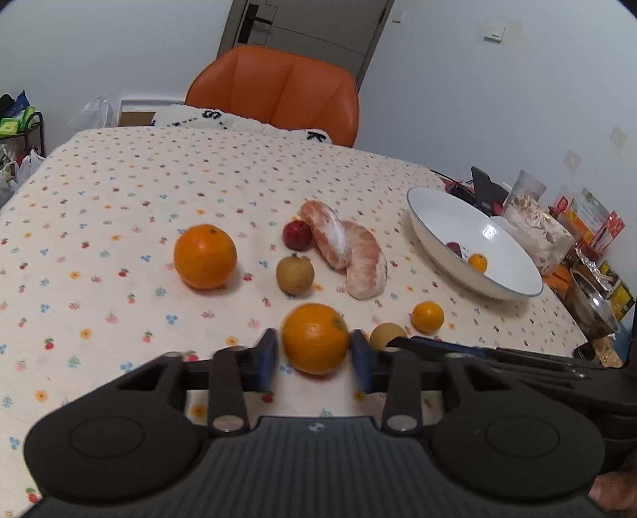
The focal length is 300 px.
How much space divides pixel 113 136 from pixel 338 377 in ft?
1.38

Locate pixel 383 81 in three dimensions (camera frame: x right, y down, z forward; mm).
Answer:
(385, -1044, 1410)

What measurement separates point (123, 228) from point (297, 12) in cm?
164.8

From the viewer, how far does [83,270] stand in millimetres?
157

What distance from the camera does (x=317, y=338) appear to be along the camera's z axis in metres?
0.14

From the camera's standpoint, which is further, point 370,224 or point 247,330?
point 370,224

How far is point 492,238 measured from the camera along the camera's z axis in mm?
376

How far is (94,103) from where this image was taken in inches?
36.55

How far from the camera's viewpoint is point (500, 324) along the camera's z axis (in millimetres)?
258

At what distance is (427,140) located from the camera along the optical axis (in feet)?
3.94

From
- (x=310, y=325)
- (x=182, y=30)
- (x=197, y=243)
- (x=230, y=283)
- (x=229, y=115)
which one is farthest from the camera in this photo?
(x=182, y=30)

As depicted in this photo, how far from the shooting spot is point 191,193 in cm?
26.4

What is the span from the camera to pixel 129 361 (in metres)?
0.13

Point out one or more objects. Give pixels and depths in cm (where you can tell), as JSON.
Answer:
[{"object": "orange chair", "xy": [275, 92], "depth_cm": 72.6}, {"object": "kumquat", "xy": [428, 317], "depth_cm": 20.7}, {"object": "red fruit", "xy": [297, 235], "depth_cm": 23.7}, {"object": "metal pot", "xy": [593, 307]}, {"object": "flowered tablecloth", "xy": [120, 191], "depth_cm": 23.2}]

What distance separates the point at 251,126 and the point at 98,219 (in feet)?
1.86

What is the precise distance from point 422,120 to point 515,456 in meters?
1.46

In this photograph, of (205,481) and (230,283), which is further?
(230,283)

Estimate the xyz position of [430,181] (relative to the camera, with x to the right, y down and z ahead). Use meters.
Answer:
(0.237, -0.173, 0.562)
